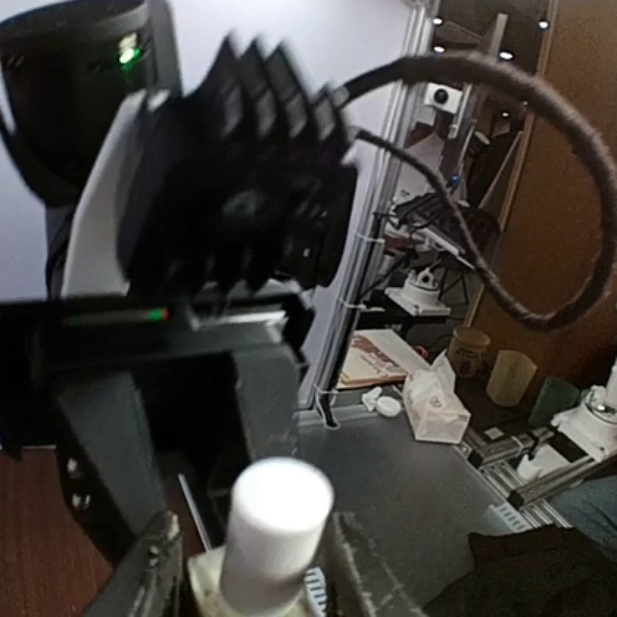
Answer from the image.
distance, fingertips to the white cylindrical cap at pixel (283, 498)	1 inch.
